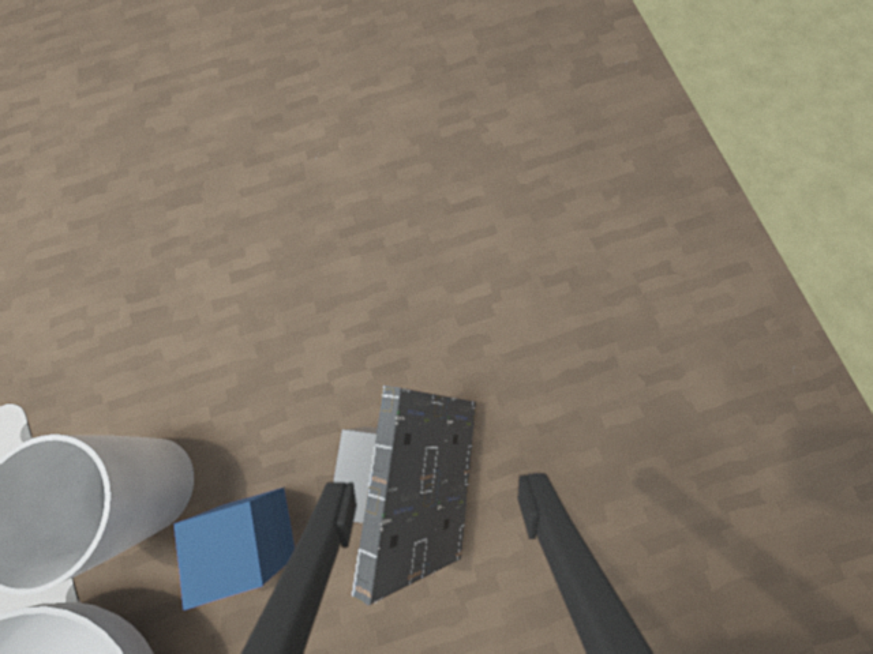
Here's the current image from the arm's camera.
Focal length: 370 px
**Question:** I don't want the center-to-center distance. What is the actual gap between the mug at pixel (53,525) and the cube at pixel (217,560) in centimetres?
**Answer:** 1.9 cm

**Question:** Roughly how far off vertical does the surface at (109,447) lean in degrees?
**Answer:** 4 deg

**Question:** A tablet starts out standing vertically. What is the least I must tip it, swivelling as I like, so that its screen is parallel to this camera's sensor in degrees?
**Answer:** 77 deg

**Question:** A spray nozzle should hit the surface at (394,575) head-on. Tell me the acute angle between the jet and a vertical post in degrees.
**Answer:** 59 deg

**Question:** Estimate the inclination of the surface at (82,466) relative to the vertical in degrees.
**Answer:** 6 deg

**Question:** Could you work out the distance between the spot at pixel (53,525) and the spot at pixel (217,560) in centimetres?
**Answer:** 11.5 cm

